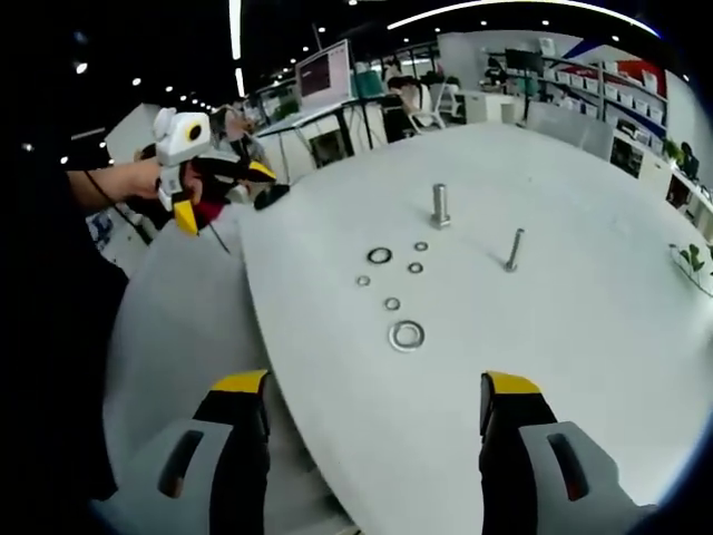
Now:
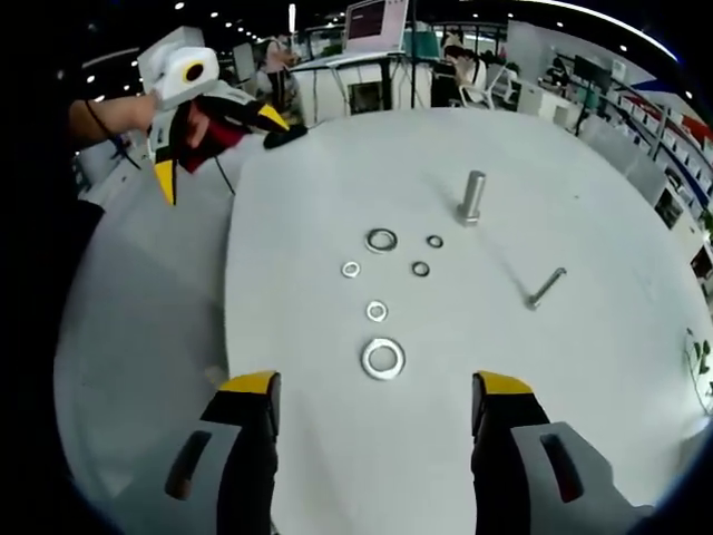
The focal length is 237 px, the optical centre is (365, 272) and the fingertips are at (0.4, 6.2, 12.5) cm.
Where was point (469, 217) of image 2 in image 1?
[442, 221]
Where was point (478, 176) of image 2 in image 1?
[440, 187]
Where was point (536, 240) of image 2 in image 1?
[501, 222]
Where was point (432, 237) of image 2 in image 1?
[418, 244]
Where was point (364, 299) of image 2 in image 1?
[379, 298]
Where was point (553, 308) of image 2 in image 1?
[529, 266]
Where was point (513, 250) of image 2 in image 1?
[483, 235]
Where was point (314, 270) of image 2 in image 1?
[333, 289]
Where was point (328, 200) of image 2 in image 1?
[326, 237]
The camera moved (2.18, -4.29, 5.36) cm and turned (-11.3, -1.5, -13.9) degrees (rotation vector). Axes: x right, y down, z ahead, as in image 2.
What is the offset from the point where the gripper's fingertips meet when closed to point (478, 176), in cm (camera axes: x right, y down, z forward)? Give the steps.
Same point in image 1: (440, 187)
Lens distortion: too large to triangulate
Depth ~ 21.2 cm
Right of the camera ~ 11.8 cm
Down from the camera ~ -10.0 cm
Offset = (right, down, depth) - fingertips = (11.8, -10.0, 21.2) - (0.4, 6.2, 12.5) = (11.4, -16.2, 8.7) cm
Between the fingers? no
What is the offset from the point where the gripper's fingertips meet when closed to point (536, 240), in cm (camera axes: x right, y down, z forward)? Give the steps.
Same point in image 1: (501, 222)
Lens distortion: too large to triangulate
Depth ~ 24.1 cm
Right of the camera ~ 21.7 cm
Down from the camera ~ -4.1 cm
Offset = (right, down, depth) - fingertips = (21.7, -4.1, 24.1) - (0.4, 6.2, 12.5) = (21.3, -10.3, 11.6) cm
Between the fingers? no
